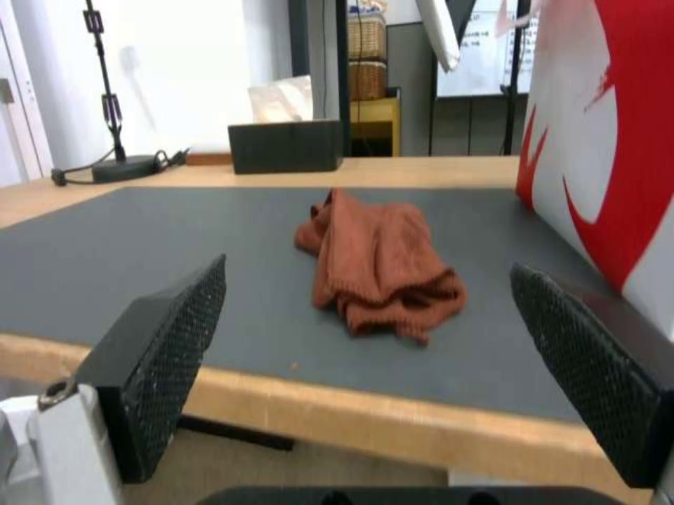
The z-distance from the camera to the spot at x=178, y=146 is 0.975 meters.
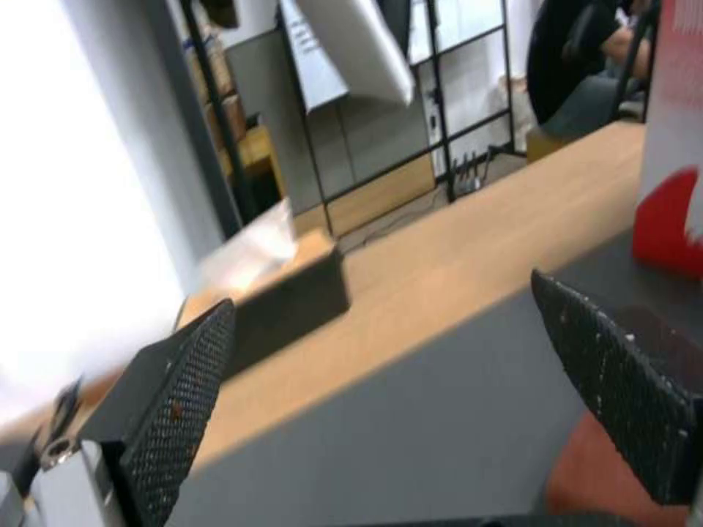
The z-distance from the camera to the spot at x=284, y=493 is 0.373 meters.
